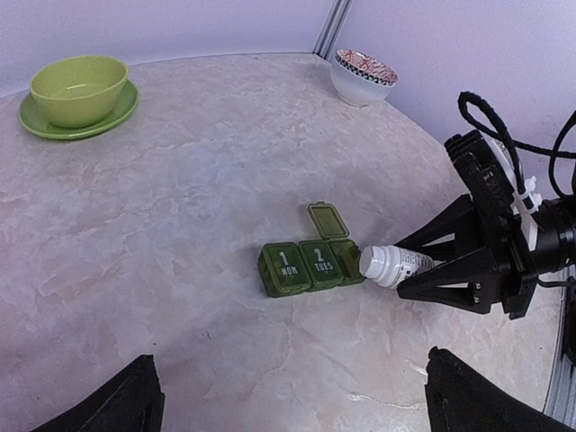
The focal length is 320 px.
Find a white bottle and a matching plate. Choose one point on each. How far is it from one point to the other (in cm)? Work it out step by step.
White bottle: pixel (387, 265), depth ~ 23.0 cm
Matching plate: pixel (34, 121), depth ~ 25.7 cm
Gap in the image plane ~ 37.7 cm
Depth gap = 25.7 - 23.0 = 2.7 cm
Straight-line distance = sqrt(gap in the image plane**2 + depth gap**2) = sqrt(37.7**2 + 2.7**2) = 37.8 cm
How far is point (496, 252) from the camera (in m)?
0.186
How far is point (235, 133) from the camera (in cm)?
36.4
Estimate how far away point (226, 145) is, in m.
0.344
